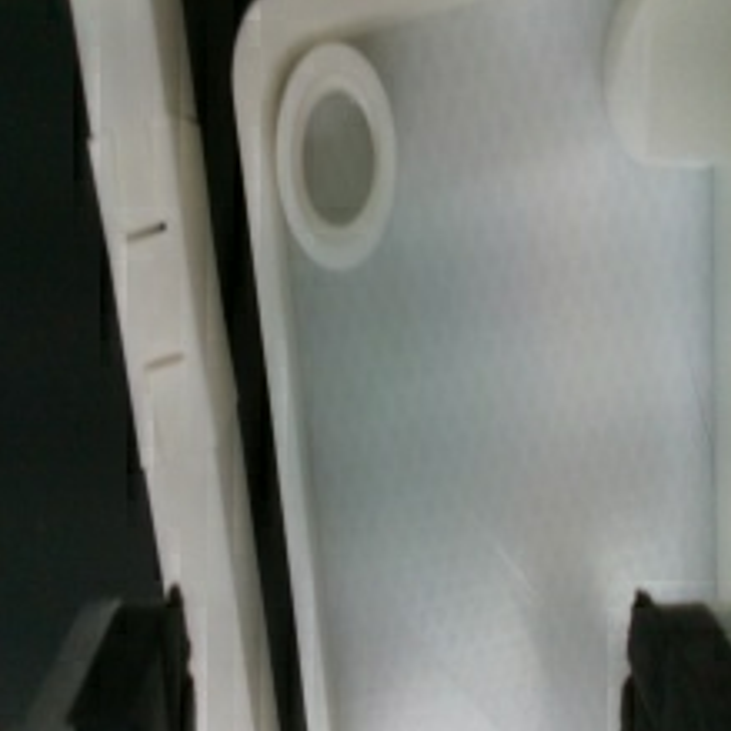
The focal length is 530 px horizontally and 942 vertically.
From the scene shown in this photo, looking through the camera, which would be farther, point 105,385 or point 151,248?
point 105,385

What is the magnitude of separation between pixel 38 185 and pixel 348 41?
99mm

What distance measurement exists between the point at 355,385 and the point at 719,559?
0.440 feet

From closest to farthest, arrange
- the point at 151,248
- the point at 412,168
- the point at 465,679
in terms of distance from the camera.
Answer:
the point at 151,248
the point at 412,168
the point at 465,679

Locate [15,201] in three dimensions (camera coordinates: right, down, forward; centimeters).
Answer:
(-10.9, -2.9, 16.6)

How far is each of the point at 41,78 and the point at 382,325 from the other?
0.112 m

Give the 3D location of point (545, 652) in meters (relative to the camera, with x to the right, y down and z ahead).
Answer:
(0.065, 0.058, 0.190)

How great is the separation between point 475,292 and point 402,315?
0.080ft

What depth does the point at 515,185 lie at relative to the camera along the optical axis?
6.63 inches

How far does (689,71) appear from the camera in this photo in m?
0.157

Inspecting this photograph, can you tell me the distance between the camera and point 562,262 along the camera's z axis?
0.172 meters

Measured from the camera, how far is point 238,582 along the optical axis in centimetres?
16.2

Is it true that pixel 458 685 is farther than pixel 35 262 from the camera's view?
Yes

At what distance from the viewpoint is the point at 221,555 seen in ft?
0.518

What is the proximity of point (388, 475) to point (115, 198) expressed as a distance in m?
0.096

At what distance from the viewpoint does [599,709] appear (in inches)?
7.60

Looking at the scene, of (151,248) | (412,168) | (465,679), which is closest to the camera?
(151,248)

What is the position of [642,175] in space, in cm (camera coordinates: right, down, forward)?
(8.9, -3.4, 16.9)

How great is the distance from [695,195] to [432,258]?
8.6 cm

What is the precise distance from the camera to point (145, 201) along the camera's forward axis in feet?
0.469

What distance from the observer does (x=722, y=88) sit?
0.510 ft

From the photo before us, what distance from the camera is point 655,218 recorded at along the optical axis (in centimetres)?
17.1
